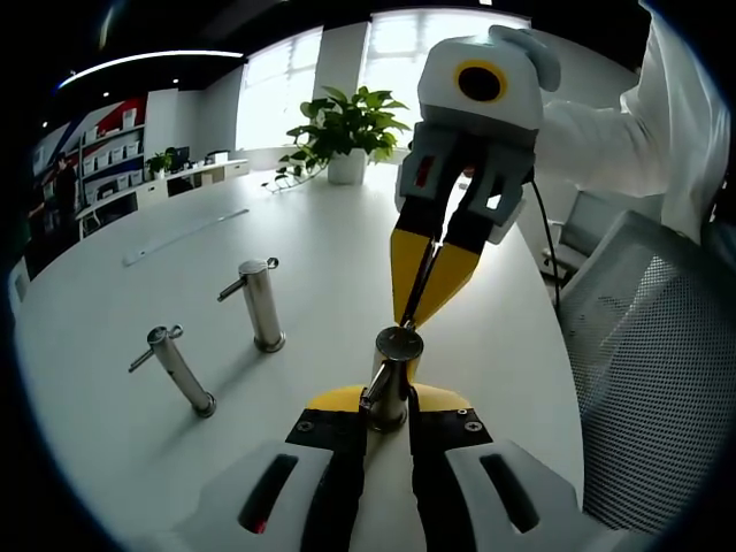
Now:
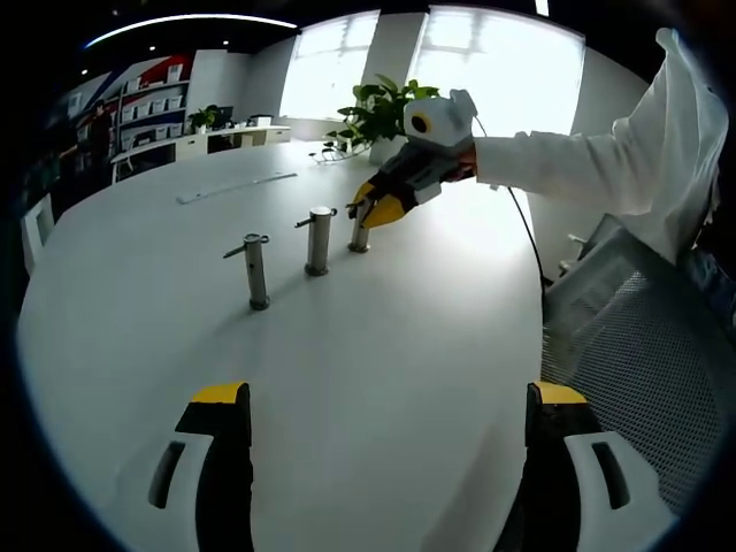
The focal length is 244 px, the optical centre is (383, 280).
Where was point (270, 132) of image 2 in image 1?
[228, 168]
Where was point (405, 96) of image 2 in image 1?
[356, 105]
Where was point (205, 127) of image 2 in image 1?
[163, 171]
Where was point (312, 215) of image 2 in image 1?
[242, 276]
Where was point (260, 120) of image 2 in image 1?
[217, 156]
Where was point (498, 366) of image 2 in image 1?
[533, 423]
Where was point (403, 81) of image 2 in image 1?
[352, 90]
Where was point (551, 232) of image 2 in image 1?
[527, 219]
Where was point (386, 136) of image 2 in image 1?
[342, 151]
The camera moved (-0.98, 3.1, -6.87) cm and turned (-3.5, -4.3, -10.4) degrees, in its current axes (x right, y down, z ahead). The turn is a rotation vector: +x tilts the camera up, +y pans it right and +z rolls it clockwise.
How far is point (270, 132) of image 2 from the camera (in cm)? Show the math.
In image 1: (228, 168)
Lens distortion: too large to triangulate
Depth by eye ~ 243.5 cm
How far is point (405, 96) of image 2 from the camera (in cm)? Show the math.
In image 1: (356, 105)
Lens distortion: too large to triangulate
Depth by eye ~ 69.9 cm
